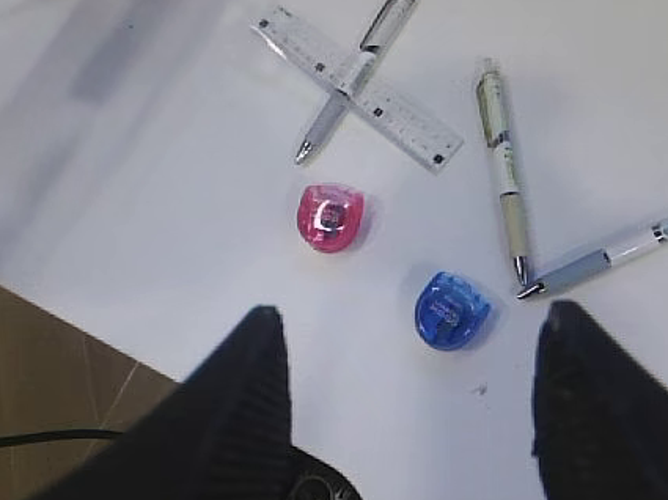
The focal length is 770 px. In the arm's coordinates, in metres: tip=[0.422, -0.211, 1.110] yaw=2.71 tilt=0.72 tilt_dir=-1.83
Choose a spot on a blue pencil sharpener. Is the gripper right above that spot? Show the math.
Blue pencil sharpener: pixel (451, 310)
Where the gripper would land: (487, 365)
Gap right in the image ≈ -0.018 m
Gap up in the image ≈ 0.030 m
Image right, in the arm's axes = (cos(yaw), sin(yaw)) = (cos(2.71), sin(2.71)) = (-0.908, 0.418)
Image up, in the arm's axes = (-sin(yaw), cos(yaw)) = (-0.418, -0.908)
Move = gap right · image right + gap up · image up = -0.018 · (-0.908, 0.418) + 0.030 · (-0.418, -0.908) = (0.004, -0.035) m
Target = tip + move = (0.422, -0.211) + (0.004, -0.035) = (0.426, -0.246) m
Length of the move = √(0.004² + (-0.035)²) = 0.035 m
Lined up (within 0.02 m)? 0.035 ≥ 0.02, so no
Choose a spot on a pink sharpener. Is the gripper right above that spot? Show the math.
Pink sharpener: pixel (329, 216)
Where the gripper would land: (487, 365)
Gap right in the image ≈ -0.090 m
Gap up in the image ≈ 0.088 m
Image right, in the arm's axes = (cos(yaw), sin(yaw)) = (cos(2.71), sin(2.71)) = (-0.908, 0.418)
Image up, in the arm's axes = (-sin(yaw), cos(yaw)) = (-0.418, -0.908)
Move = gap right · image right + gap up · image up = -0.090 · (-0.908, 0.418) + 0.088 · (-0.418, -0.908) = (0.045, -0.118) m
Target = tip + move = (0.422, -0.211) + (0.045, -0.118) = (0.467, -0.329) m
Length of the move = √(0.045² + (-0.118)²) = 0.126 m
Lined up (within 0.02 m)? 0.126 ≥ 0.02, so no
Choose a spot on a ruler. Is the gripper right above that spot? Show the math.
Ruler: pixel (294, 40)
Where the gripper would land: (487, 365)
Gap right in the image ≈ -0.120 m
Gap up in the image ≈ 0.213 m
Image right, in the arm's axes = (cos(yaw), sin(yaw)) = (cos(2.71), sin(2.71)) = (-0.908, 0.418)
Image up, in the arm's axes = (-sin(yaw), cos(yaw)) = (-0.418, -0.908)
Move = gap right · image right + gap up · image up = -0.120 · (-0.908, 0.418) + 0.213 · (-0.418, -0.908) = (0.020, -0.244) m
Target = tip + move = (0.422, -0.211) + (0.020, -0.244) = (0.442, -0.455) m
Length of the move = √(0.020² + (-0.244)²) = 0.245 m
Lined up (within 0.02 m)? 0.245 ≥ 0.02, so no
